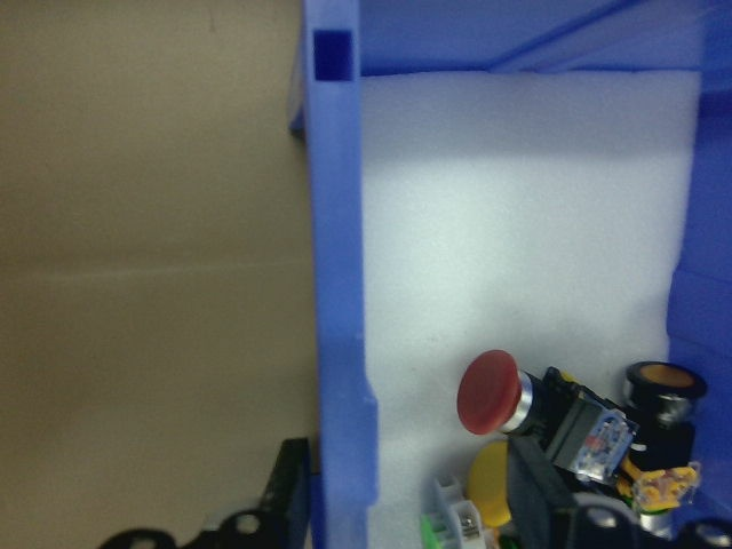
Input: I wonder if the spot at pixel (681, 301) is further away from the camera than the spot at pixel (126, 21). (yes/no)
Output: yes
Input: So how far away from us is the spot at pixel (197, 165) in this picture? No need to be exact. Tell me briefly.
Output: The spot at pixel (197, 165) appears at a camera distance of 0.22 m.
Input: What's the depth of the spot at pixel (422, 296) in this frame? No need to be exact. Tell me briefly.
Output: The spot at pixel (422, 296) appears at a camera distance of 0.25 m.
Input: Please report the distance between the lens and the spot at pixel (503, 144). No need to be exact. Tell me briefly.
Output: The camera sees the spot at pixel (503, 144) at a depth of 0.24 m.
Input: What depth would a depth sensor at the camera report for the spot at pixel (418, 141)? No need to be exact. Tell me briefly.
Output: The estimated depth of the spot at pixel (418, 141) from the camera is 0.23 m.
